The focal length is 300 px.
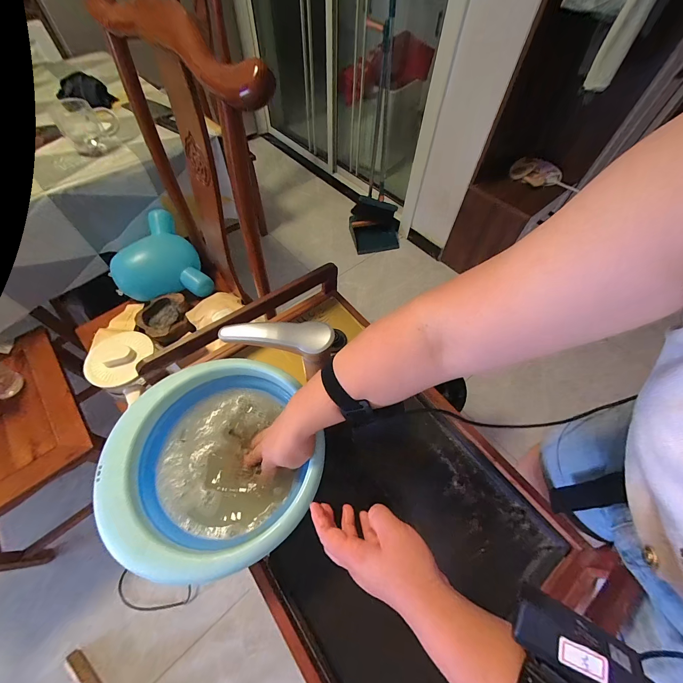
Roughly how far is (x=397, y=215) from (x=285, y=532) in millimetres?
1922

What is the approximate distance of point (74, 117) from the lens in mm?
752

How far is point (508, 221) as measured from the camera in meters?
1.29

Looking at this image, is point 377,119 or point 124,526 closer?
point 124,526

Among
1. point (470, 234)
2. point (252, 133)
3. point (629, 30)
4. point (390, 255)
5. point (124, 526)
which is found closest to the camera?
point (124, 526)

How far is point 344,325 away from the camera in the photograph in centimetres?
62.8

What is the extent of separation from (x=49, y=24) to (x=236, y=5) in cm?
100.7

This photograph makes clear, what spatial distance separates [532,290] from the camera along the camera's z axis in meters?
0.20

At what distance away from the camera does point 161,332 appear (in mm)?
794

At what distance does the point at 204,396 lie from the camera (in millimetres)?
484

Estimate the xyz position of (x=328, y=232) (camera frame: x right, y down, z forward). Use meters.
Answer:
(-0.076, -0.636, 1.762)

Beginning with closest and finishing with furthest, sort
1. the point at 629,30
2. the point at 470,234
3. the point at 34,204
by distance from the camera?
the point at 34,204
the point at 629,30
the point at 470,234

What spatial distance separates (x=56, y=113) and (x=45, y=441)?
0.80m

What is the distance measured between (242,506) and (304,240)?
4.924ft

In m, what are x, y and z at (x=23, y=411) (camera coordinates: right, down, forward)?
(-0.775, 0.171, 0.737)

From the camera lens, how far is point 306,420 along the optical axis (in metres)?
0.35

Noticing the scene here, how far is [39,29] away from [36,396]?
1.94 metres

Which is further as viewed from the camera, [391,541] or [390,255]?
[390,255]

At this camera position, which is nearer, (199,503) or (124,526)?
(124,526)

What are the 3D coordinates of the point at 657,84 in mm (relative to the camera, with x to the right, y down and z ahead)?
(1337, -1089, 1281)

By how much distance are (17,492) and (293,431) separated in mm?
719

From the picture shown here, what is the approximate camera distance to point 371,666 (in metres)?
0.39

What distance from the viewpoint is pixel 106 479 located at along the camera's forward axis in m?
0.39
